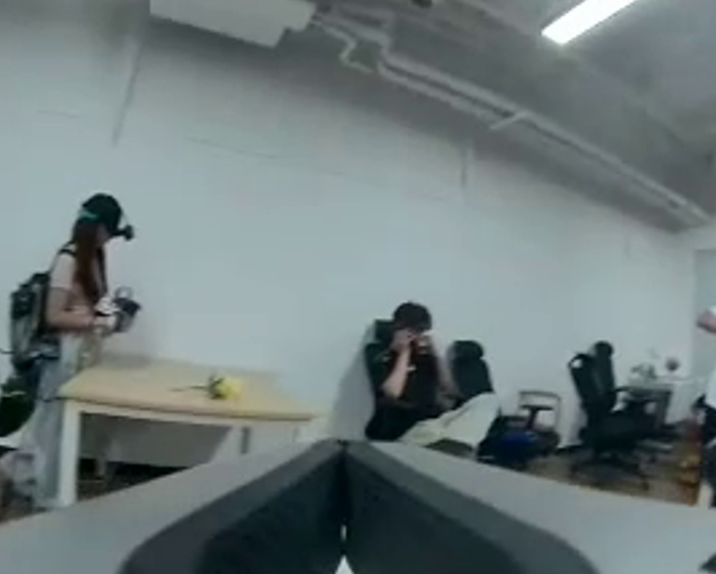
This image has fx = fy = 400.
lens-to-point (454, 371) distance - 10.0 feet
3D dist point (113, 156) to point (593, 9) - 9.5 feet
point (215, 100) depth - 7.9 feet
